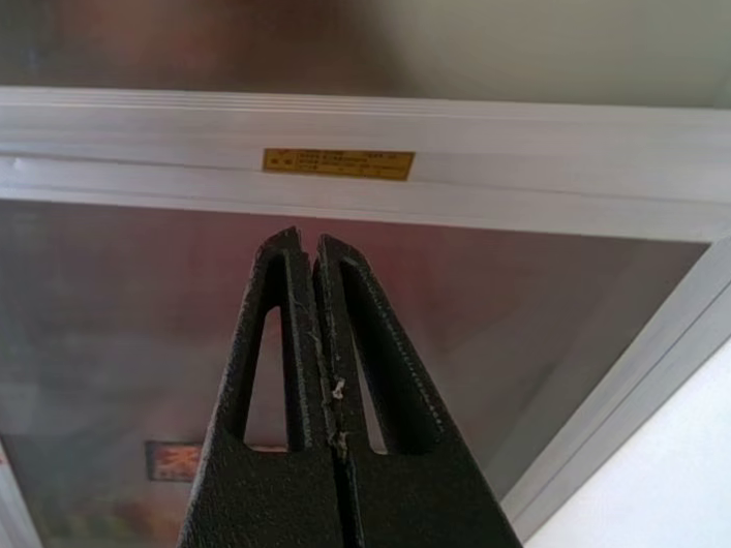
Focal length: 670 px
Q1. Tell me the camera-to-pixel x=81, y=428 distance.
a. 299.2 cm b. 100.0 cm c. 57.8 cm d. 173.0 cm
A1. c

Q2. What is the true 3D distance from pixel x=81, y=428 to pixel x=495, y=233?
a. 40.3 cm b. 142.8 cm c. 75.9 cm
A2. a

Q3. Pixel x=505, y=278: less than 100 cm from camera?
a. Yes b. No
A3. a

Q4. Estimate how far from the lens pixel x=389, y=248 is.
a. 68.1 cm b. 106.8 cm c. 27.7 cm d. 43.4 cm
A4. d

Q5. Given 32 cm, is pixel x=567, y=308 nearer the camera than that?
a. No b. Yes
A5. a

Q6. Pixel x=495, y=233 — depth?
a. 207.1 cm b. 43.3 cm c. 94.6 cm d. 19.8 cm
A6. b

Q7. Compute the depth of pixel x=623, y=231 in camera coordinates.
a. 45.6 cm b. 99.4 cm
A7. a

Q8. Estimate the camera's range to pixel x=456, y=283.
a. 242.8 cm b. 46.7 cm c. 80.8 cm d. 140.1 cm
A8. b

